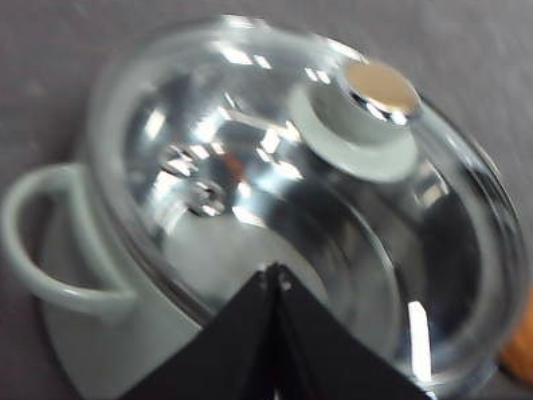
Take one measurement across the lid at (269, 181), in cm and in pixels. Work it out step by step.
Actual span ≈ 23.6 cm
Opposite edges: (87, 125), (522, 259)
Span in pixels = sqrt((522 - 87)^2 + (259 - 125)^2) = 455 px
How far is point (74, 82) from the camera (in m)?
0.478
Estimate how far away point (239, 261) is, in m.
0.397
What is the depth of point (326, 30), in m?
0.706
